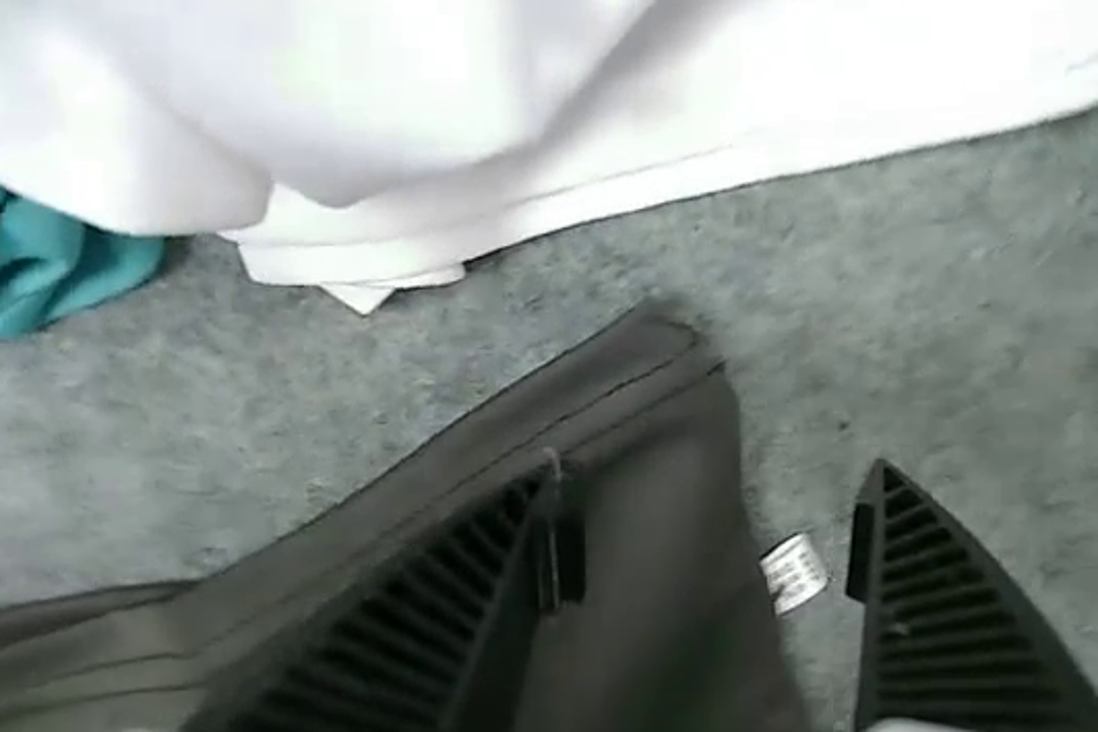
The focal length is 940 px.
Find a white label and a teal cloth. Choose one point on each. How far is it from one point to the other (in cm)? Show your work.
White label: at (793, 569), depth ≈ 21.4 cm
Teal cloth: at (44, 265), depth ≈ 16.6 cm
Gap in the image plane ≈ 15.6 cm
Depth gap = 21.4 - 16.6 = 4.8 cm
Total distance = √(gap in the image plane² + depth gap²) = √(15.6² + 4.8²) = 16.3 cm
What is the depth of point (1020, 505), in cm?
21.4
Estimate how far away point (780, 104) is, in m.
0.176
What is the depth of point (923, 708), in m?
0.083
